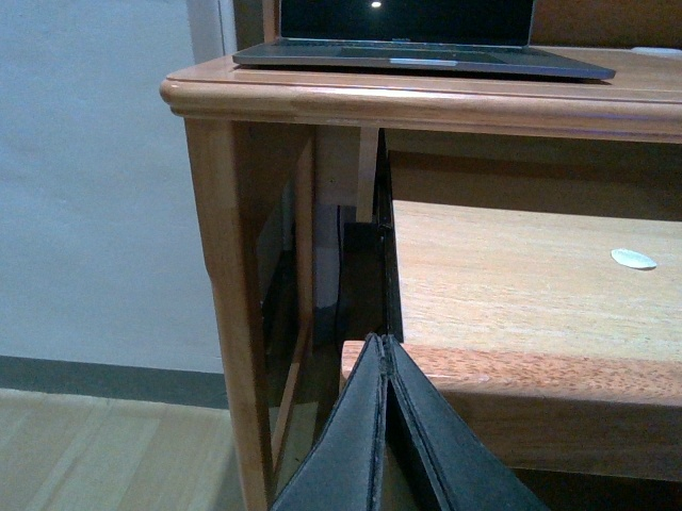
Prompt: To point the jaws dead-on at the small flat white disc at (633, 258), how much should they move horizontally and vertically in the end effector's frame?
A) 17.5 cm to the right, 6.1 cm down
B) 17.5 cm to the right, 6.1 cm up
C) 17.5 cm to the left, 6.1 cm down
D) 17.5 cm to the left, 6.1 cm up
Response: A

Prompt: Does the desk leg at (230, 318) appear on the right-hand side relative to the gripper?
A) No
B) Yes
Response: A

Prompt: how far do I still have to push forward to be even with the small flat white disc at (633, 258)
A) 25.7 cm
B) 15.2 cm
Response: B

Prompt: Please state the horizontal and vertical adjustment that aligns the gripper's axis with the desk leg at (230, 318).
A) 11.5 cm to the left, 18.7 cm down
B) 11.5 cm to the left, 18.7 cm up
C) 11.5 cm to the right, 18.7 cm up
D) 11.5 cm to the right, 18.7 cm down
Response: A

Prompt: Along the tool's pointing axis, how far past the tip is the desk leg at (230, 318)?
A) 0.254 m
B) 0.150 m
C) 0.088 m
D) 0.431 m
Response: A

